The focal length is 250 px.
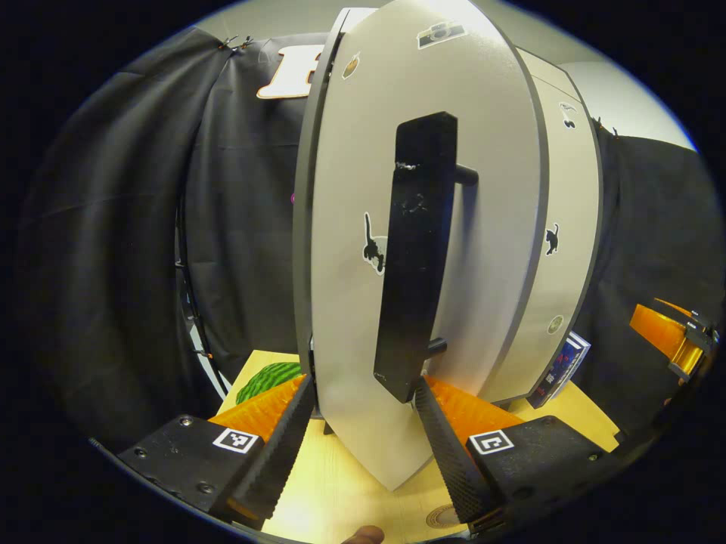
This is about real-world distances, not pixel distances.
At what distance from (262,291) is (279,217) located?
0.246m

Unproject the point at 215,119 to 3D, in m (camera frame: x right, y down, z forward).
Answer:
(-0.421, -0.495, 0.454)

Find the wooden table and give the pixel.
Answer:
(346, 483)

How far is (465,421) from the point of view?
0.082 m

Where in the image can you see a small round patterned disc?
[445, 517]

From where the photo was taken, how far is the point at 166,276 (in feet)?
1.542

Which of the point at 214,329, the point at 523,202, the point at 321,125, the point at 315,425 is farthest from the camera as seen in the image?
the point at 214,329

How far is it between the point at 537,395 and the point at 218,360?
1003 mm

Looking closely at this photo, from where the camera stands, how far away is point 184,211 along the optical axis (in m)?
0.496

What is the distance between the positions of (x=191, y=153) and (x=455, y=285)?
27.90 inches

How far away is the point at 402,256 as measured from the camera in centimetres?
11.4

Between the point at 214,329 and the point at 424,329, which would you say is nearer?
the point at 424,329

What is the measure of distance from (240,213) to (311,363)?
0.489 meters

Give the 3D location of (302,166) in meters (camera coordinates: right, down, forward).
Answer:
(-0.075, -0.146, 0.262)

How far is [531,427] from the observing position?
0.058m

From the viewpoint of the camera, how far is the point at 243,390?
466 millimetres

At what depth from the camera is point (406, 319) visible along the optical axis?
0.386ft

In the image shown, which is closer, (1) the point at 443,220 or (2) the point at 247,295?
(1) the point at 443,220

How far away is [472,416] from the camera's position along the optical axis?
86 mm
